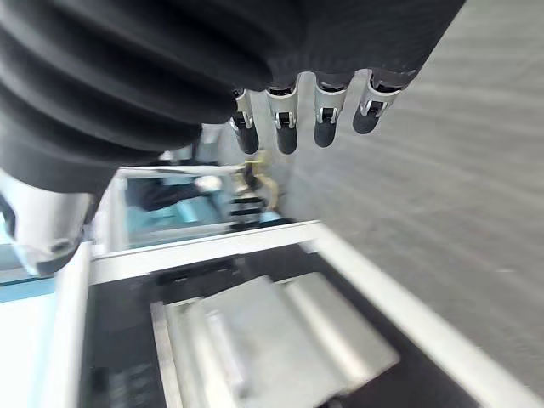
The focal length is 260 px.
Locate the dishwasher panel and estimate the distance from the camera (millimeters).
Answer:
[272, 339], 494 millimeters

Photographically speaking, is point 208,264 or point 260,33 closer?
point 260,33

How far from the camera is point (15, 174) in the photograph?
11.7 cm

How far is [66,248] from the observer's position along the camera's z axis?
177 millimetres

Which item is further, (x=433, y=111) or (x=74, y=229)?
(x=433, y=111)

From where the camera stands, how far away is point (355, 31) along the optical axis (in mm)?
63

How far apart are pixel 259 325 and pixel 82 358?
12.67 inches

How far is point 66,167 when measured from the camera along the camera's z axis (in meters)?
0.117

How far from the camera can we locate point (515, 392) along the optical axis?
0.471 metres

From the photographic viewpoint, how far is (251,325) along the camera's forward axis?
1.703 ft

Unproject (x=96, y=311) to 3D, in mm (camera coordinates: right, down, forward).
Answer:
(-369, 214, 559)

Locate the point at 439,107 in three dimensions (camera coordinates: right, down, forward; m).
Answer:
(0.392, -0.240, 0.582)

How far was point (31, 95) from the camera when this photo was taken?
0.063 m

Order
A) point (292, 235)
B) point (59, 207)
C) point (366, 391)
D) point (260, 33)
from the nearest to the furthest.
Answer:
point (260, 33) < point (59, 207) < point (366, 391) < point (292, 235)

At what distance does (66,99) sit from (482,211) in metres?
0.706

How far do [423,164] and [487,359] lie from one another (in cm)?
45.4

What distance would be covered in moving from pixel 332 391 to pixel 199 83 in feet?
1.644

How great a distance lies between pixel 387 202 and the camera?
2.395 ft
